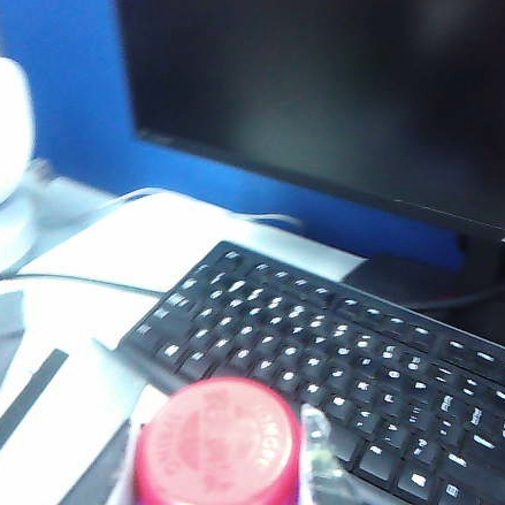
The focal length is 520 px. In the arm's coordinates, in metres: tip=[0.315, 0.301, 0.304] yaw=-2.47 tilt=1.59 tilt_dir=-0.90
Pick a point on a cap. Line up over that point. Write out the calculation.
Cap: at (217, 441)
Where the gripper would land: (220, 431)
Error right in the image ≈ 0.001 m
Error up in the image ≈ -0.007 m
Image right, in the arm's axes = (cos(yaw), sin(yaw)) = (cos(-2.47), sin(-2.47)) = (-0.783, -0.622)
Image up, in the arm's axes = (-sin(yaw), cos(yaw)) = (0.622, -0.783)
Move = error right * image right + error up * image up = 0.001 * (-0.783, -0.622) + (-0.007) * (0.622, -0.783) = (-0.005, 0.005) m
Goal = tip + move = (0.315, 0.301) + (-0.005, 0.005) = (0.310, 0.306) m
Length of the move = sqrt((-0.005)^2 + 0.005^2) = 0.007 m
Lined up to begin with (within 0.02 m)? 0.007 < 0.02, so yes
